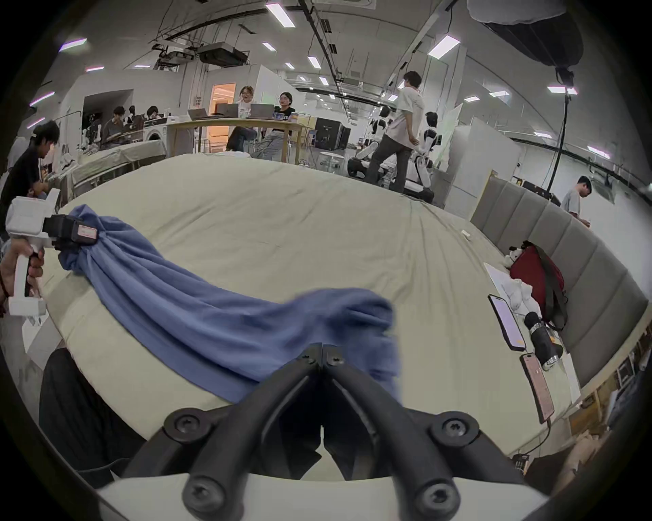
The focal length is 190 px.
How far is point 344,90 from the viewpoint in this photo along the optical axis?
5.87 m

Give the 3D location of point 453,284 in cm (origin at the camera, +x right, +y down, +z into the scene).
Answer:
(28.5, 5.3, 37.1)

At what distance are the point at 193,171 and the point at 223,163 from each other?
0.20 m

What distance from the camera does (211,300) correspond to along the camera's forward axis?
0.675 feet

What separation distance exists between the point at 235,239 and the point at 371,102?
8.69m

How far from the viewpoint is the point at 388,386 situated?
0.17 m

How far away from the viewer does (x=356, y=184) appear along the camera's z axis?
899 mm

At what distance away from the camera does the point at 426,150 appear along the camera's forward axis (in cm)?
222.2

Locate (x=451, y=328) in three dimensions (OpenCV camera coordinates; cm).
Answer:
(20.8, 11.3, 26.5)

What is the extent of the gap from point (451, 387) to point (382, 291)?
182mm

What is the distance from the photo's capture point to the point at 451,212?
2669 mm

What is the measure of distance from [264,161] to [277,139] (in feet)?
5.62

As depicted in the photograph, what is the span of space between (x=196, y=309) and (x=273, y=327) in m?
0.09

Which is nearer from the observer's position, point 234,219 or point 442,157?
point 234,219

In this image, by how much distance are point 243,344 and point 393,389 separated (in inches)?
6.53

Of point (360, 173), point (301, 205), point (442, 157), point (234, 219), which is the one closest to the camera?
point (234, 219)

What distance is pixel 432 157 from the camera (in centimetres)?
251.9

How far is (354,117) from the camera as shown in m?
6.40

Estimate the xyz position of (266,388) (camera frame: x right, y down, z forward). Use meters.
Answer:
(-0.024, 0.052, 0.065)

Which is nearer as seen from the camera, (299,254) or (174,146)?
(299,254)

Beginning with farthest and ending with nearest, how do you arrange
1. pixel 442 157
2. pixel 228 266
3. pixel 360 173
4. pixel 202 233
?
pixel 360 173, pixel 442 157, pixel 202 233, pixel 228 266

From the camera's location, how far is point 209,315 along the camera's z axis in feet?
0.57
